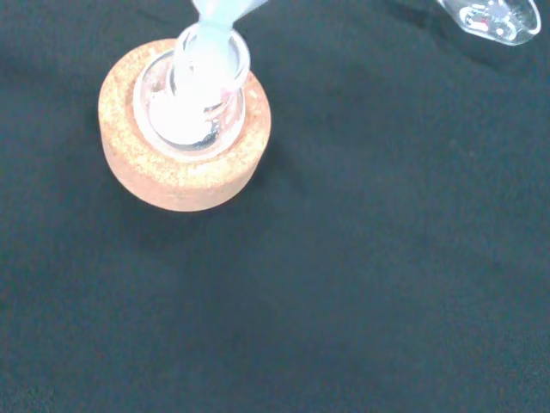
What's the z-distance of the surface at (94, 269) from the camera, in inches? about 9.3 in
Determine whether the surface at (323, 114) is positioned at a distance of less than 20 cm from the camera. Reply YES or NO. NO
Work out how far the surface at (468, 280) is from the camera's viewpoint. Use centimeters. about 28.5 cm
